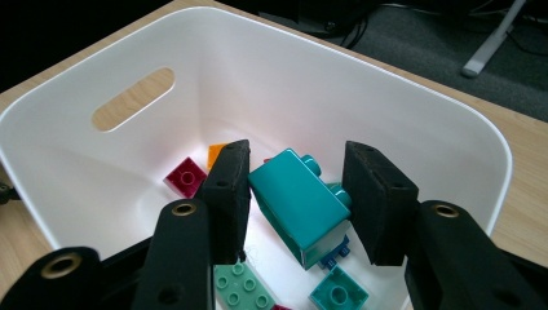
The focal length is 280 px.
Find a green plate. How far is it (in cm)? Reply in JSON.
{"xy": [243, 283], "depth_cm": 22.6}
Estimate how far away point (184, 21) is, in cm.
24.2
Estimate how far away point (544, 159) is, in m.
0.29
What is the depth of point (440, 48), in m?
1.47
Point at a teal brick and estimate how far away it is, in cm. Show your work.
Location: (297, 204)
Edges: (274, 226), (328, 186)
Span in the image = sqrt((328 - 274)**2 + (226 - 186)**2) = 67 px
Real span ~ 2.3 cm
Distance = focal length * real span / span in the image = 280 * 2.3 / 67 = 9.6 cm
